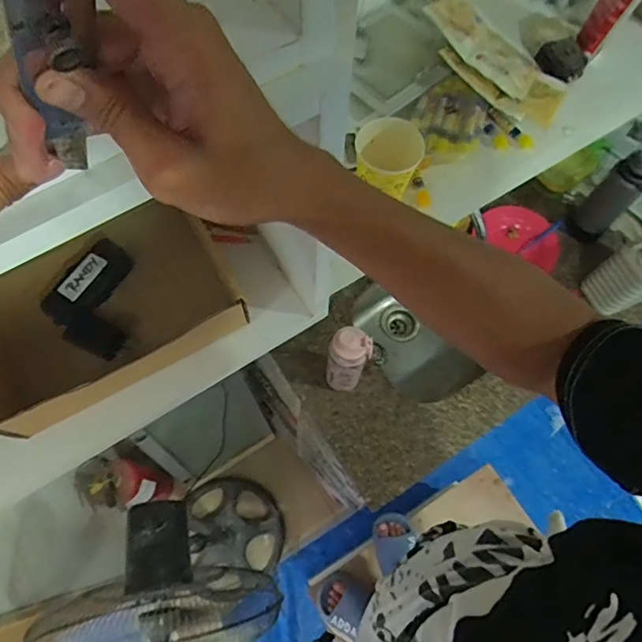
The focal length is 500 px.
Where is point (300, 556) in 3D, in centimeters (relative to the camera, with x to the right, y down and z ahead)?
(-7.7, 89.9, 192.2)

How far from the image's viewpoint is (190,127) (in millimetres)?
198

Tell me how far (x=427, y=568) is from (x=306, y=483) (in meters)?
1.51

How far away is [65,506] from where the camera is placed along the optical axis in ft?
4.75

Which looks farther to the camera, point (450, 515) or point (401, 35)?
point (450, 515)

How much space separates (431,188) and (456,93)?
0.407 feet

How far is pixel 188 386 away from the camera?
0.58m

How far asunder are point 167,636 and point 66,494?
0.76 metres

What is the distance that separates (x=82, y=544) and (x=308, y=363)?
86.4 centimetres

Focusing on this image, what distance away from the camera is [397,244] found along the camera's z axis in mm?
290

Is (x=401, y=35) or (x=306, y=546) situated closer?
(x=401, y=35)

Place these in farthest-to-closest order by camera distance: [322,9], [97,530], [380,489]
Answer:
[97,530] → [380,489] → [322,9]

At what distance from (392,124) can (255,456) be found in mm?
1690

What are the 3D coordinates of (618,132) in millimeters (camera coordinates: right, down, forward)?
(806, -511, 1362)

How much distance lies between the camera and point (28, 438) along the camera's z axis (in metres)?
0.53

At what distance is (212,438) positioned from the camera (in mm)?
1939

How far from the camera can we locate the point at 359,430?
1174 millimetres

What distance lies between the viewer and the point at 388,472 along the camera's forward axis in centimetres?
113.7

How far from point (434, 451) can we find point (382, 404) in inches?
6.29

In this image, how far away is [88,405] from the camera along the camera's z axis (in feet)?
1.81

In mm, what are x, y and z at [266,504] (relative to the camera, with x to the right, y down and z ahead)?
(-219, 732, 2011)

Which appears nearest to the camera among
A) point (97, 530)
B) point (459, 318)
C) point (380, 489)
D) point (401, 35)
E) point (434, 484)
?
point (459, 318)

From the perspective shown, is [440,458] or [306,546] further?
[306,546]
